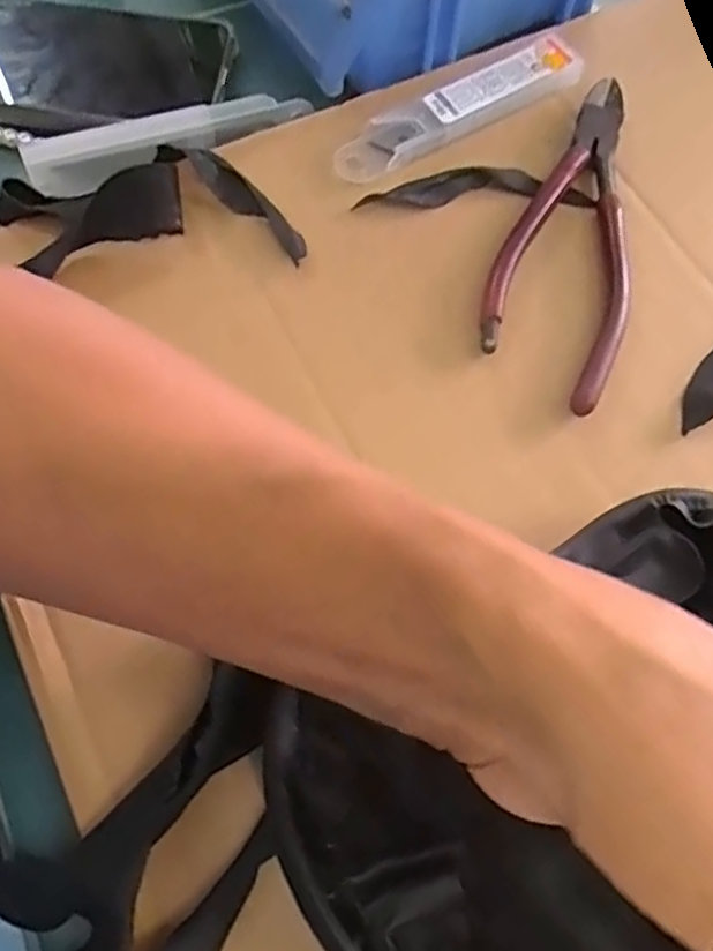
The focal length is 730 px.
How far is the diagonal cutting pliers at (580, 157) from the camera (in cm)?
30.6
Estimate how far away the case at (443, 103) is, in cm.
33.0
